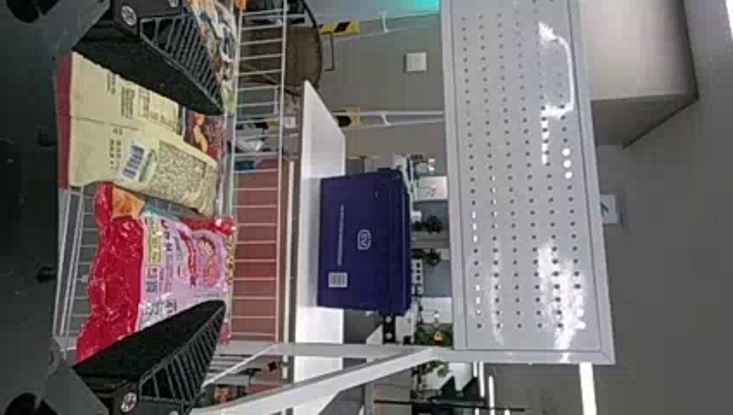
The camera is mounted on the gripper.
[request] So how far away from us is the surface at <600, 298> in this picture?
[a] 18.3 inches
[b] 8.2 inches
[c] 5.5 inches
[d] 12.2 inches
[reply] [a]
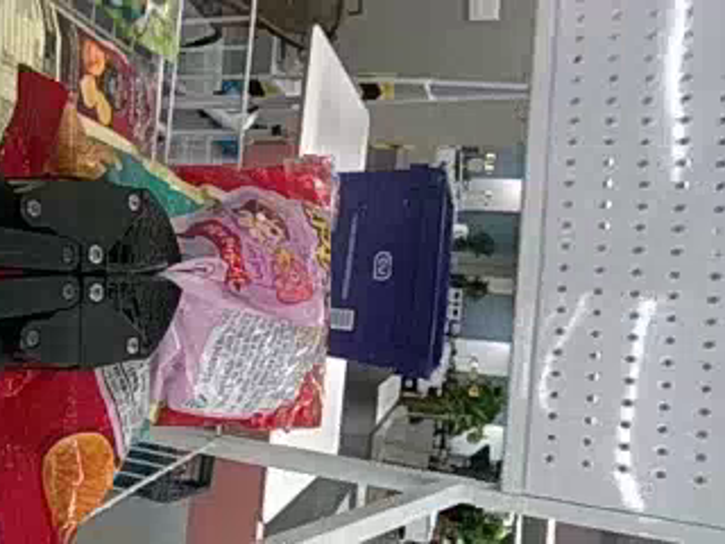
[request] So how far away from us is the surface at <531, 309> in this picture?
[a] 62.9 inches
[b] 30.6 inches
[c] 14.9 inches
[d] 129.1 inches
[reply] [c]
